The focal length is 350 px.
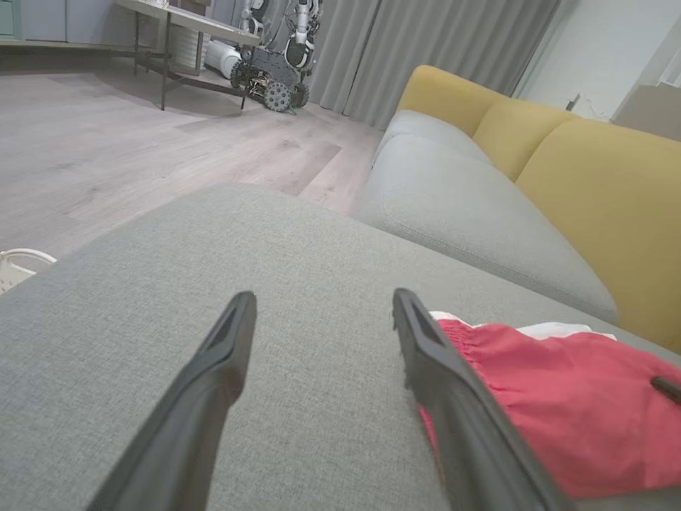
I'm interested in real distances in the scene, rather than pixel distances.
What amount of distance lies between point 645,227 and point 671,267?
0.14 meters

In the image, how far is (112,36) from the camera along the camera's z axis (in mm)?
1921

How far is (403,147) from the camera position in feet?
4.11

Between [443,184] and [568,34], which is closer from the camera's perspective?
[443,184]

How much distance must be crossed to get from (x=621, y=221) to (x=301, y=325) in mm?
942

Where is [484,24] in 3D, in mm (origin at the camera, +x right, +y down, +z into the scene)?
(1237, -1995, 3084)

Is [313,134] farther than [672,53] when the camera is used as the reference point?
Yes

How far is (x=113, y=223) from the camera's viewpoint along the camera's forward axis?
906mm

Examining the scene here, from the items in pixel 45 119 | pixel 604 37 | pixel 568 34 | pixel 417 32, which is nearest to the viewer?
pixel 45 119

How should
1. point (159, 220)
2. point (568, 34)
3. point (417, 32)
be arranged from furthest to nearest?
point (417, 32) → point (568, 34) → point (159, 220)

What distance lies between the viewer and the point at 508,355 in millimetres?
260

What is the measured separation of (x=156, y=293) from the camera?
0.27 meters

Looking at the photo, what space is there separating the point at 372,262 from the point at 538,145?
1492 mm

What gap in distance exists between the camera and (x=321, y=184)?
1.67 meters

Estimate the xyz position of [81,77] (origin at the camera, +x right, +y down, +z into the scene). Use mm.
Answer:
(-1387, -961, 1779)

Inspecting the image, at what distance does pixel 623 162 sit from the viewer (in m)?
0.97

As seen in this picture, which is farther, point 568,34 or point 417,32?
point 417,32

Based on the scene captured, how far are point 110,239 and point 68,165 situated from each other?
1.02m

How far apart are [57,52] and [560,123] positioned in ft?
9.16

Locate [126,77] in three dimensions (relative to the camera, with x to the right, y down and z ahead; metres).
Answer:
(-1.289, -1.075, 2.035)

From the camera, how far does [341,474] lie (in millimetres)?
200

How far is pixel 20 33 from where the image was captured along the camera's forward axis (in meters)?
1.45

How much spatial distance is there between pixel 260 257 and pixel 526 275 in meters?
0.55
